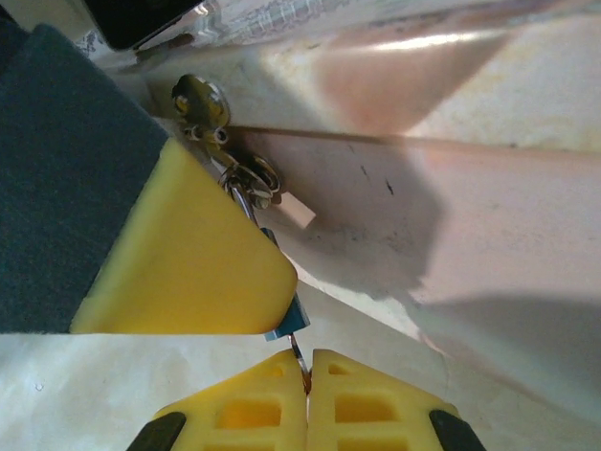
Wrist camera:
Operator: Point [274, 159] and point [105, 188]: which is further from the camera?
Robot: Point [274, 159]
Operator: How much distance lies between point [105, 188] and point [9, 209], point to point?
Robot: 1.3 cm
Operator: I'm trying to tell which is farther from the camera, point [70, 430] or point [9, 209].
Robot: Point [70, 430]
